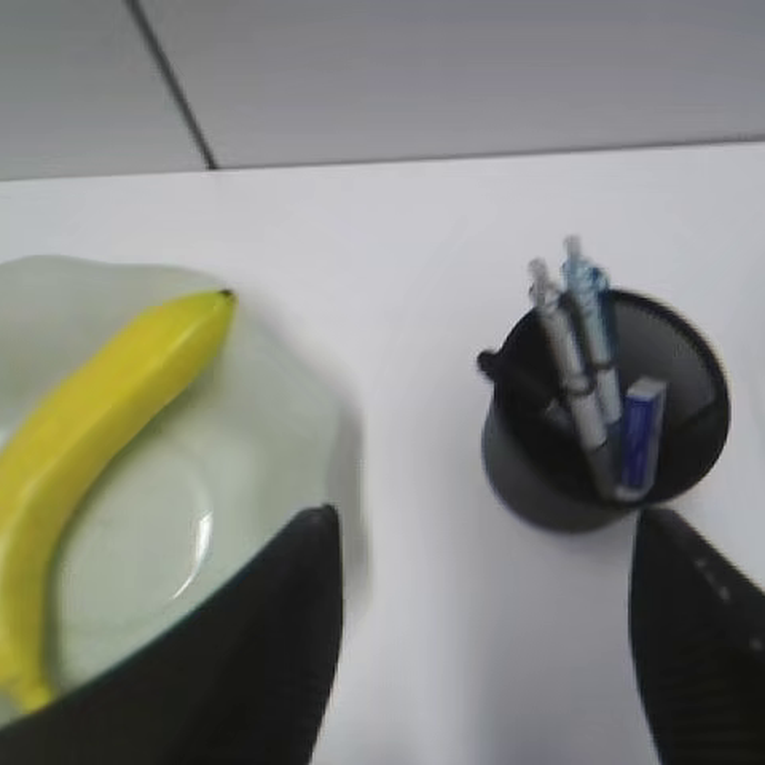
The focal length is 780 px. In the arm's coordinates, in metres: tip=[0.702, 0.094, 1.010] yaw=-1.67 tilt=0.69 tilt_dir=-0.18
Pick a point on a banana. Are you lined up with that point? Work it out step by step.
Banana: pixel (24, 501)
Spot straight below the gripper: (440, 603)
Gap right in the image ≈ -0.164 m
Gap up in the image ≈ 0.037 m
Image right, in the arm's axes = (cos(yaw), sin(yaw)) = (cos(-1.67), sin(-1.67)) = (-0.099, -0.995)
Image up, in the arm's axes = (-sin(yaw), cos(yaw)) = (0.995, -0.099)
Move = gap right × image right + gap up × image up = -0.164 × (-0.099, -0.995) + 0.037 × (0.995, -0.099) = (0.053, 0.160) m
Goal = tip + move = (0.702, 0.094) + (0.053, 0.160) = (0.755, 0.254) m
Distance to move = √(0.053² + 0.160²) = 0.169 m
Lined up (within 0.02 m)? 0.169 ≥ 0.02, so no
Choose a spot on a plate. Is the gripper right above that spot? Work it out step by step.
Plate: pixel (233, 458)
Spot straight below the gripper: (440, 603)
Gap right in the image ≈ -0.095 m
Gap up in the image ≈ 0.061 m
Image right, in the arm's axes = (cos(yaw), sin(yaw)) = (cos(-1.67), sin(-1.67)) = (-0.099, -0.995)
Image up, in the arm's axes = (-sin(yaw), cos(yaw)) = (0.995, -0.099)
Move = gap right × image right + gap up × image up = -0.095 × (-0.099, -0.995) + 0.061 × (0.995, -0.099) = (0.070, 0.088) m
Goal = tip + move = (0.702, 0.094) + (0.070, 0.088) = (0.772, 0.182) m
Distance to move = √(0.070² + 0.088²) = 0.112 m
Lined up (within 0.02 m)? 0.112 ≥ 0.02, so no
